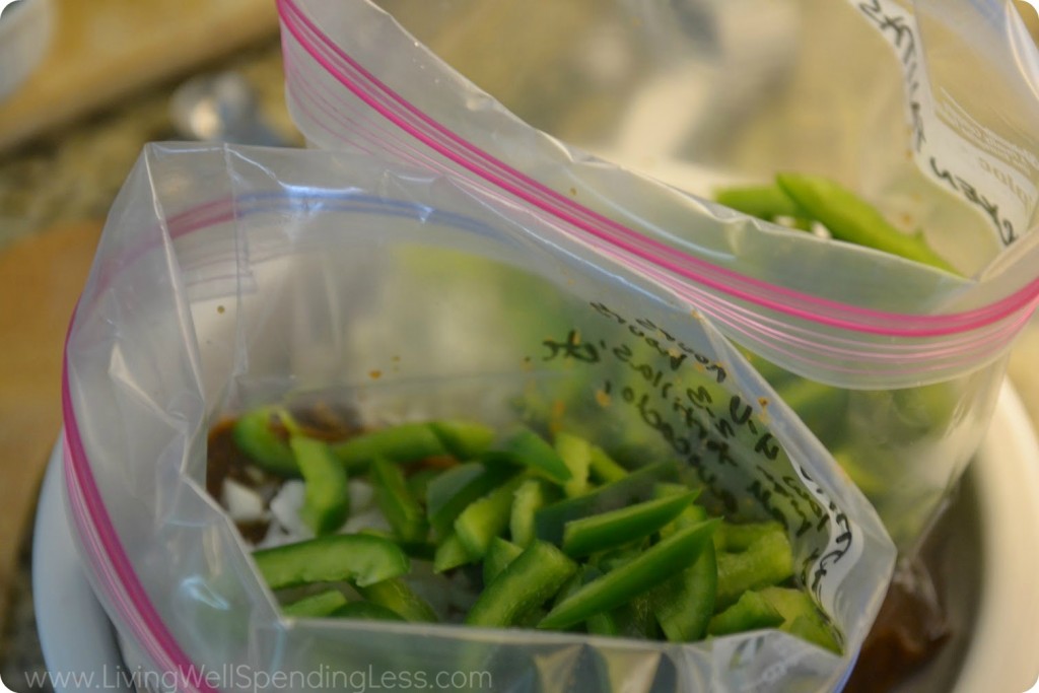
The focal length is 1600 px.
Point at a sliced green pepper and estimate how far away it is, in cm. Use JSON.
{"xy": [633, 576], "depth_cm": 43.0}
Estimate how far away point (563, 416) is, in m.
0.489
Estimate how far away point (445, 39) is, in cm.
55.2
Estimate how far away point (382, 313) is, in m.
0.481
